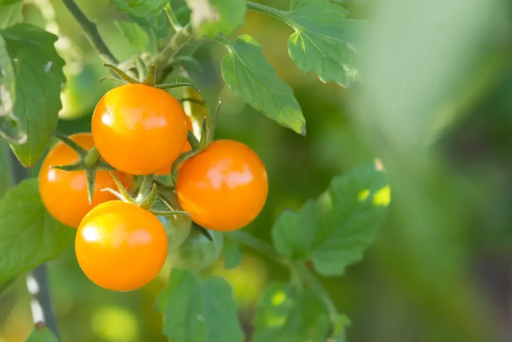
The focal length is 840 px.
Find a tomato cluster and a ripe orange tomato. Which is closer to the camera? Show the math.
Tomato cluster: pixel (131, 220), depth ~ 23.5 cm
Ripe orange tomato: pixel (72, 183), depth ~ 26.3 cm
Comparison: 23.5 < 26.3
Closer: tomato cluster
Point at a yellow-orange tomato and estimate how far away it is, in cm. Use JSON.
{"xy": [139, 128], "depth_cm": 23.3}
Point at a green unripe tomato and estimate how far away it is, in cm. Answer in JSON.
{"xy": [197, 251], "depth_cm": 29.8}
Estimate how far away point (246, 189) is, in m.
0.254
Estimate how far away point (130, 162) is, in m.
0.237
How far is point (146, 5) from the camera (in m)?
0.233
